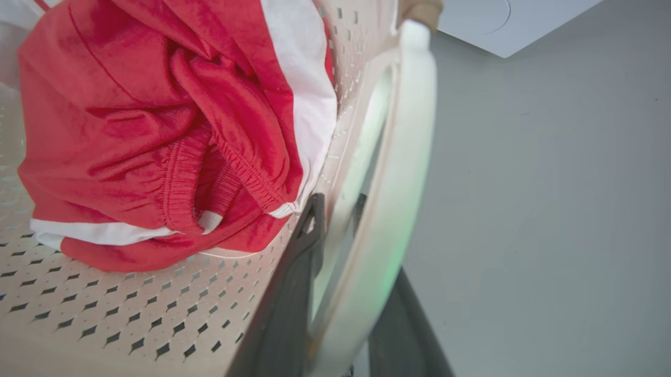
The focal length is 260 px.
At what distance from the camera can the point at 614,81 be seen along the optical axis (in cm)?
42.8

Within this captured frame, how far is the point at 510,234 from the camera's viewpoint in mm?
404
